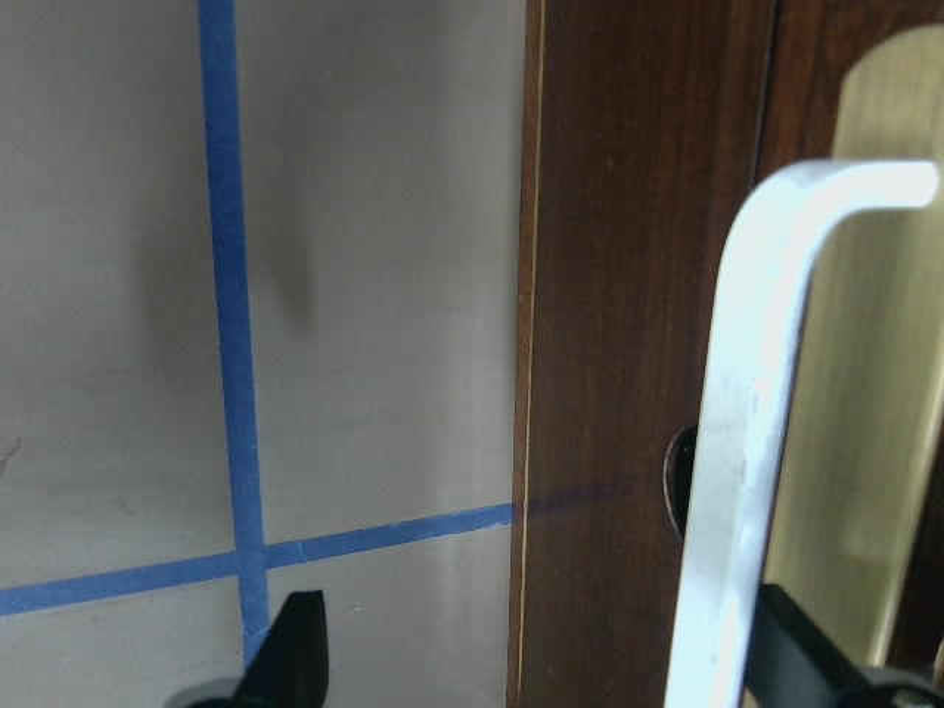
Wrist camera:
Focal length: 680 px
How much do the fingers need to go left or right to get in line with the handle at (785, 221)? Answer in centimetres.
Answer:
Right by 3.6 cm.
